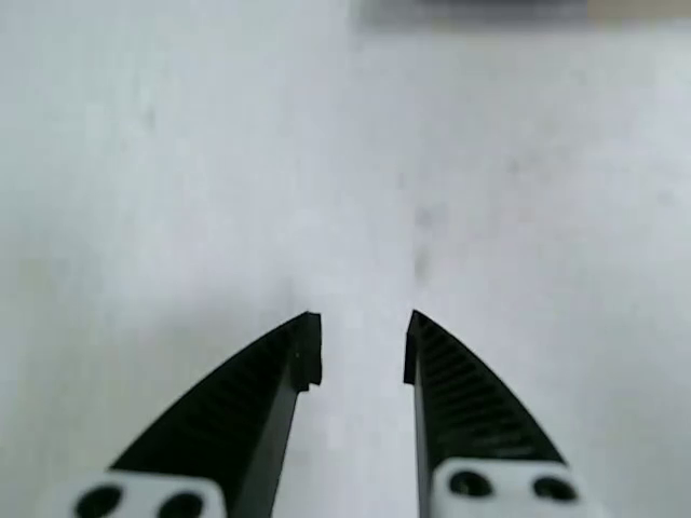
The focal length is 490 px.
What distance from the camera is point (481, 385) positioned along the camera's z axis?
0.102 meters

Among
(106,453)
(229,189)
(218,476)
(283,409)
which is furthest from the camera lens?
(229,189)

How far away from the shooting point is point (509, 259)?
18.3 cm

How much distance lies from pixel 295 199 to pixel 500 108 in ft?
0.318

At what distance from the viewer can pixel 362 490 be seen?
155mm

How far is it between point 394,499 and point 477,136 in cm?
14.3

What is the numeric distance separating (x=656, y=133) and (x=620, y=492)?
0.142 metres

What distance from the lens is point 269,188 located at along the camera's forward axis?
19.9 centimetres

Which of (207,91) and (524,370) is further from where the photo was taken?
(207,91)

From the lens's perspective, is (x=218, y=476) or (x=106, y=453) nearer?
(x=218, y=476)

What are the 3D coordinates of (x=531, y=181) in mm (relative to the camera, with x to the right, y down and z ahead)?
(75, -31, 196)

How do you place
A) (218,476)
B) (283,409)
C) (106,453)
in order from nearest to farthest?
1. (218,476)
2. (283,409)
3. (106,453)

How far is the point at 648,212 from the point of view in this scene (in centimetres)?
18.8

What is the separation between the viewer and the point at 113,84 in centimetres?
22.4

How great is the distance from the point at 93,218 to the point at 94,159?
29 millimetres

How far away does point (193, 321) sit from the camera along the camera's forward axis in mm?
178

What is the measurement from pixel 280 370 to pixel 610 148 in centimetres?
16.9

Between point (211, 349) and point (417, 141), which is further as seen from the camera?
point (417, 141)

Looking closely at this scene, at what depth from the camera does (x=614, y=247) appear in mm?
183

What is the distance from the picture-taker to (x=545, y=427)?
0.527 feet

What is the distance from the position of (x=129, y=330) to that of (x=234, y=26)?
152mm

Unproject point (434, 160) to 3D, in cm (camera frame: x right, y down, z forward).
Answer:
(3.7, -4.1, 20.1)

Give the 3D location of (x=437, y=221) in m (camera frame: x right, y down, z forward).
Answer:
(0.036, -0.015, 0.190)
